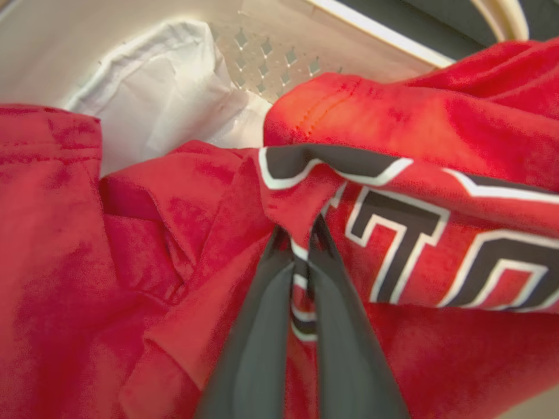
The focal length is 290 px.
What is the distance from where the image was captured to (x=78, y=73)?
12.4 centimetres

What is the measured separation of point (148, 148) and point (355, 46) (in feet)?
0.398

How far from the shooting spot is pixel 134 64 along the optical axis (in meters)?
0.136

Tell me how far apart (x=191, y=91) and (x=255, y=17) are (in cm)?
5.0

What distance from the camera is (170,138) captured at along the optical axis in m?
0.168

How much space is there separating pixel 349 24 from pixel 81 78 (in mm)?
120

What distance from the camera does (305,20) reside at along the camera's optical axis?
0.130m

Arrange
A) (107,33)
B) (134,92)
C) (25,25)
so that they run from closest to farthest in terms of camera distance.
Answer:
(25,25) → (107,33) → (134,92)

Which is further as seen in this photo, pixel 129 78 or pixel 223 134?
pixel 223 134

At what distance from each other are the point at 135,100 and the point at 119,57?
0.020m

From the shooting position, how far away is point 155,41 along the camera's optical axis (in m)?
0.135

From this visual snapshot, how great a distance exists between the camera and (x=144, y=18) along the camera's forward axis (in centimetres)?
12.7

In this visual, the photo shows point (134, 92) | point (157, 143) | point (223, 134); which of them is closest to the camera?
point (134, 92)

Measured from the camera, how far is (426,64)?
0.435ft

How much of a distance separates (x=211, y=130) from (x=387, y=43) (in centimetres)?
11.1

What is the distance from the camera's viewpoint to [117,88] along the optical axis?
0.450 feet

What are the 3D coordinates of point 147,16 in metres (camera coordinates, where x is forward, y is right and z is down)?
(0.127, -0.058, -0.085)

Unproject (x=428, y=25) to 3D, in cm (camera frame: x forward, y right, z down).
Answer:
(24.4, 13.2, -16.3)

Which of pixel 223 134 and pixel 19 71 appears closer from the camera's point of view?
pixel 19 71

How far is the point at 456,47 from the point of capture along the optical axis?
24.9 cm

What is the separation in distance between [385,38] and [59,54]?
0.137 m

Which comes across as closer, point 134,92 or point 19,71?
point 19,71

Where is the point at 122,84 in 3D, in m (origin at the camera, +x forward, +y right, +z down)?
(0.137, -0.074, -0.059)
